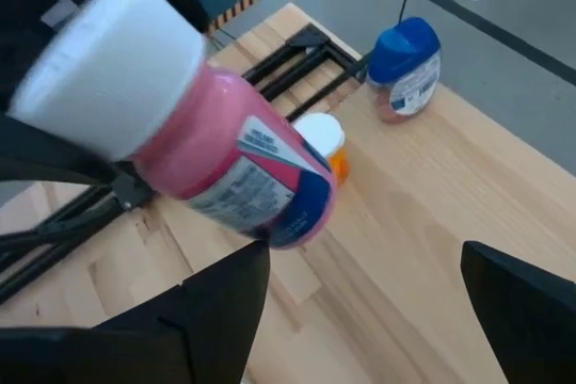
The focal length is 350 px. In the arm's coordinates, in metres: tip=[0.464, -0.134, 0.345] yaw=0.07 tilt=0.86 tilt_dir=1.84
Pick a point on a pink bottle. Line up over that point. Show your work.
Pink bottle: at (227, 160)
Spot straight below the gripper: (403, 327)
Error right in the picture ≈ -0.026 m
Error up in the picture ≈ 0.010 m
Picture right, in the arm's axes = (cos(yaw), sin(yaw)) = (cos(0.07), sin(0.07)) = (0.998, 0.070)
Picture up, in the arm's axes = (-sin(yaw), cos(yaw)) = (-0.070, 0.998)
Move = error right * picture right + error up * picture up = -0.026 * (0.998, 0.070) + 0.010 * (-0.070, 0.998) = (-0.027, 0.008) m
Target = tip + move = (0.464, -0.134) + (-0.027, 0.008) = (0.437, -0.126) m
Length of the move = sqrt((-0.027)^2 + 0.008^2) = 0.028 m
Lined up before the move (within 0.02 m)? 0.028 >= 0.02, so no
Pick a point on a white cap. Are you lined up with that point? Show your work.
White cap: at (323, 141)
Spot straight below the gripper: (403, 327)
Error right in the picture ≈ -0.050 m
Error up in the picture ≈ 0.139 m
Picture right, in the arm's axes = (cos(yaw), sin(yaw)) = (cos(0.07), sin(0.07)) = (0.998, 0.070)
Picture up, in the arm's axes = (-sin(yaw), cos(yaw)) = (-0.070, 0.998)
Move = error right * picture right + error up * picture up = -0.050 * (0.998, 0.070) + 0.139 * (-0.070, 0.998) = (-0.060, 0.135) m
Target = tip + move = (0.464, -0.134) + (-0.060, 0.135) = (0.404, 0.001) m
Length of the move = sqrt((-0.060)^2 + 0.135^2) = 0.148 m
Lined up (within 0.02 m)? 0.148 >= 0.02, so no
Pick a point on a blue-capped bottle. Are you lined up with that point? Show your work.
Blue-capped bottle: at (403, 68)
Spot straight below the gripper: (403, 327)
Error right in the picture ≈ 0.021 m
Error up in the picture ≈ 0.197 m
Picture right, in the arm's axes = (cos(yaw), sin(yaw)) = (cos(0.07), sin(0.07)) = (0.998, 0.070)
Picture up, in the arm's axes = (-sin(yaw), cos(yaw)) = (-0.070, 0.998)
Move = error right * picture right + error up * picture up = 0.021 * (0.998, 0.070) + 0.197 * (-0.070, 0.998) = (0.007, 0.198) m
Target = tip + move = (0.464, -0.134) + (0.007, 0.198) = (0.471, 0.064) m
Length of the move = sqrt(0.007^2 + 0.198^2) = 0.198 m
Lined up (within 0.02 m)? 0.198 >= 0.02, so no
